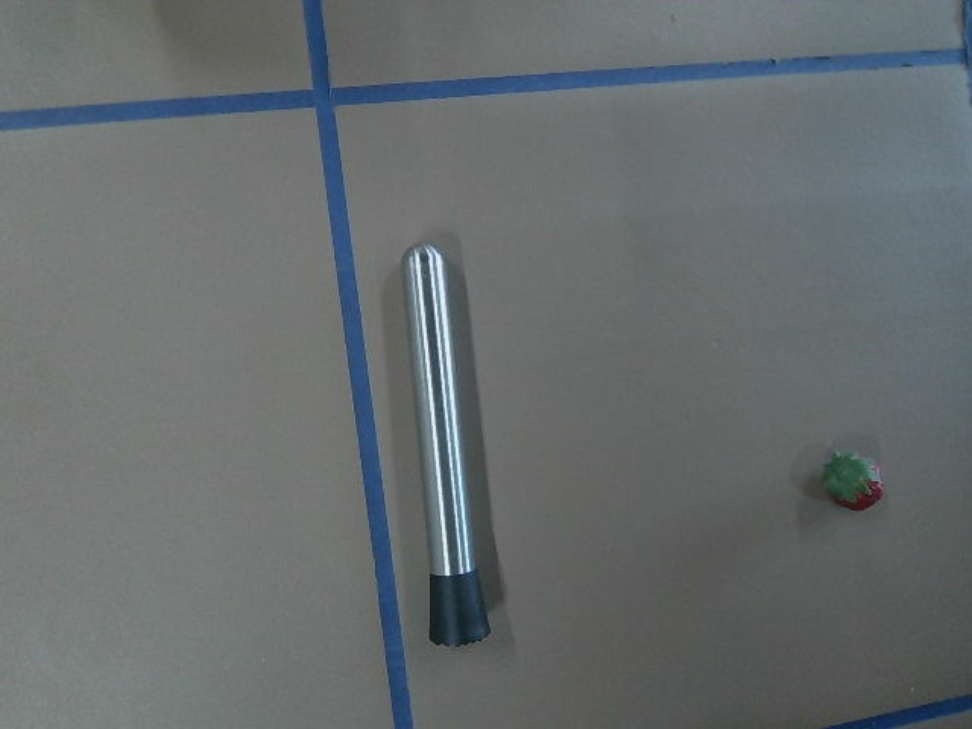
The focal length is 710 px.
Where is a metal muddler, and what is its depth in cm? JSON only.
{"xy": [457, 608], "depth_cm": 36.7}
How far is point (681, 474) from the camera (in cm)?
40.7
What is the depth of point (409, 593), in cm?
38.3
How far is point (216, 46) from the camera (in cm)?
37.5
